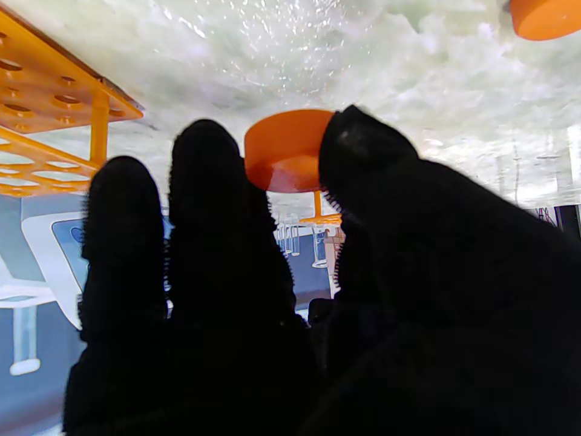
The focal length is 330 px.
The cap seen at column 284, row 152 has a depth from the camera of 9.8 cm.
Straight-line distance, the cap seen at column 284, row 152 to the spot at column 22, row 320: 59.4 cm.
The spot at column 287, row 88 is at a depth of 20.1 cm.
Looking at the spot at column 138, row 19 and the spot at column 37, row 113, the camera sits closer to the spot at column 138, row 19.
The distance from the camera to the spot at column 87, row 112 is 20.3 cm.
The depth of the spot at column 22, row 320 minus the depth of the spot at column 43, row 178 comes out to 29.3 cm.
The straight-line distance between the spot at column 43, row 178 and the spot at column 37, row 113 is 4.2 cm.
